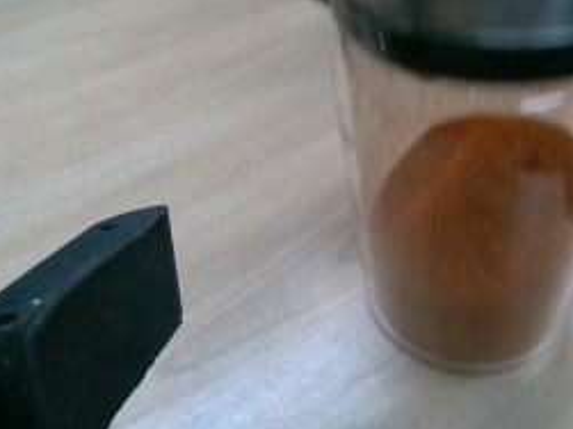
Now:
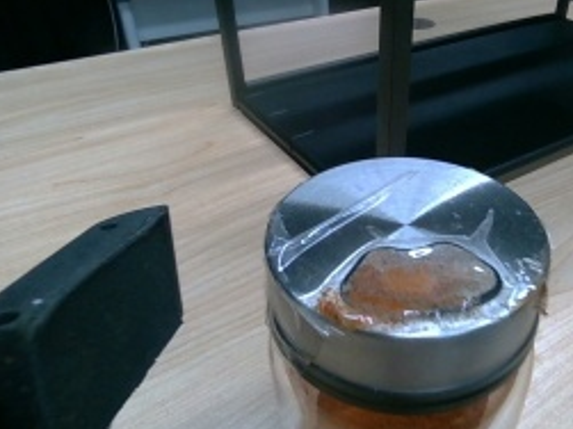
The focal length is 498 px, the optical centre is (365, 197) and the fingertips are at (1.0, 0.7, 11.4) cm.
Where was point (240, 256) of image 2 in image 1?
[270, 87]
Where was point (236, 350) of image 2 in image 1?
[279, 171]
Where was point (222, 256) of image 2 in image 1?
[250, 90]
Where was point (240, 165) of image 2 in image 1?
[254, 4]
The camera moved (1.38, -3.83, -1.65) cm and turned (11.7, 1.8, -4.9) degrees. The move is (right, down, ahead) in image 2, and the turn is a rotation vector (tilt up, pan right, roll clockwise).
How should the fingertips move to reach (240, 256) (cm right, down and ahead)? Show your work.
In image 1: (270, 87)
Lens distortion: small
Without the rotation = (270, 87) rotated by (-11.7, -1.8, 4.9) degrees = (262, 182)
Shift in y = 182 - 256 = -74 px
Pixels from centre = 182 - 197 = -15 px
Depth = (focal length * move down - pixels from centre * move ahead) / shift = (498 * (-3.83) - (-15) * (-1.65)) / (-74) = (-1907.34 - 24.75) / (-74) = -1932.09 / (-74) = 26.1 cm
Right of the camera = (x - centre x) * depth / focal length = (240 - 365) * 26.1 / 498 = -6.6 cm
Down from the camera = (y - centre y) * depth / focal length = (256 - 197) * 26.1 / 498 = 3.1 cm
From the fingertips = (right, down, depth) - fingertips = (-6.6, 3.1, 26.1) - (1.0, 0.7, 11.4) = (-7.6, 2.4, 14.7) cm
Between the fingers? no
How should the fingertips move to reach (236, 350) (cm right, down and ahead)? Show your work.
In image 1: (279, 171)
Lens distortion: small
Without the rotation = (279, 171) rotated by (-11.7, -1.8, 4.9) degrees = (260, 265)
Shift in y = 265 - 350 = -85 px
Pixels from centre = 265 - 197 = 68 px
Depth = (focal length * move down - pixels from centre * move ahead) / shift = (498 * (-3.83) - 68 * (-1.65)) / (-85) = (-1907.34 - (-112.2)) / (-85) = -1795.14 / (-85) = 21.1 cm
Right of the camera = (x - centre x) * depth / focal length = (236 - 365) * 21.1 / 498 = -5.5 cm
Down from the camera = (y - centre y) * depth / focal length = (350 - 197) * 21.1 / 498 = 6.5 cm
From the fingertips = (right, down, depth) - fingertips = (-5.5, 6.5, 21.1) - (1.0, 0.7, 11.4) = (-6.5, 5.8, 9.7) cm
Between the fingers? no
